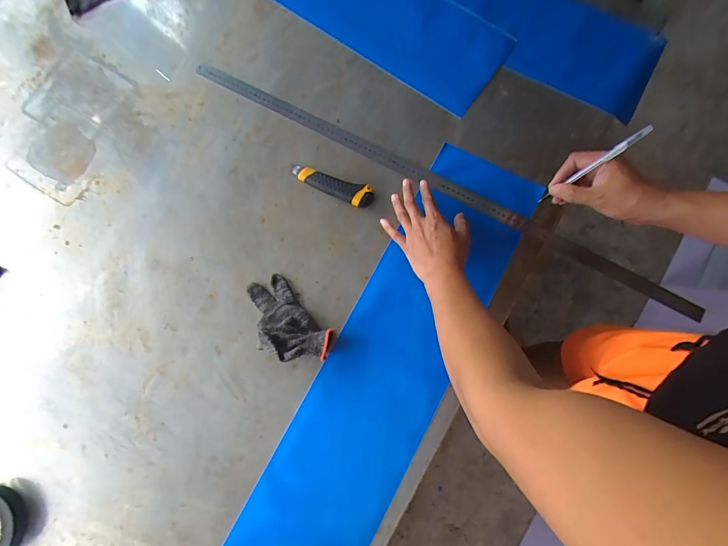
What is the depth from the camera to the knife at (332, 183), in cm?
64.6
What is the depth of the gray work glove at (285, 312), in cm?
59.5
